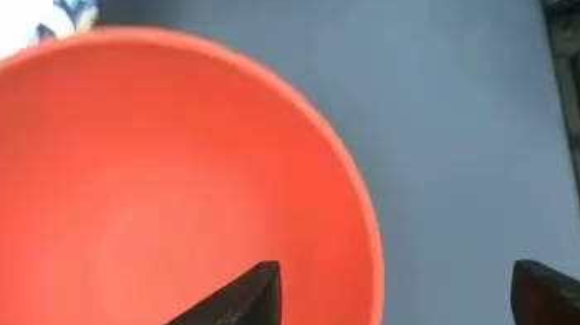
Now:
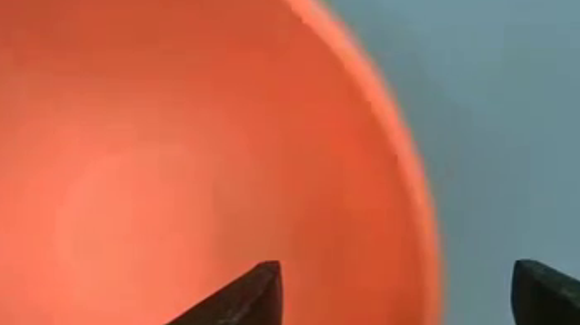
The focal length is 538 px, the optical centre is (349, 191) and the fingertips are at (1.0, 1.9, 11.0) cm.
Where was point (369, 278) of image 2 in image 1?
[336, 293]
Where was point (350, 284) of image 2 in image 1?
[322, 300]
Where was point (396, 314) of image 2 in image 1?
[351, 319]
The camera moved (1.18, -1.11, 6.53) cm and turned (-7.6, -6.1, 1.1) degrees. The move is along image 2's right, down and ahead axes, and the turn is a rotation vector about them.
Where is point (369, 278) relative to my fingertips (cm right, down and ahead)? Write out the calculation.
Same point in image 1: (336, 293)
Lens distortion: small
Corrected for the turn = (336, 293) rotated by (7.6, 6.1, -1.1) degrees = (394, 220)
Disparity in y = 220 - 278 = -58 px
Pixels from centre = 220 - 191 = 29 px
Depth = (focal length * move down - pixels from centre * move ahead) / disparity = (538 * (-1.11) - 29 * 6.53) / (-58) = (-597.18 - 189.37) / (-58) = -786.55 / (-58) = 13.6 cm
Right of the camera = (x - centre x) * depth / focal length = (369 - 349) * 13.6 / 538 = 0.5 cm
Down from the camera = (y - centre y) * depth / focal length = (278 - 191) * 13.6 / 538 = 2.2 cm
Offset = (right, down, depth) - fingertips = (0.5, 2.2, 13.6) - (1.0, 1.9, 11.0) = (-0.5, 0.3, 2.6) cm
Between the fingers? no
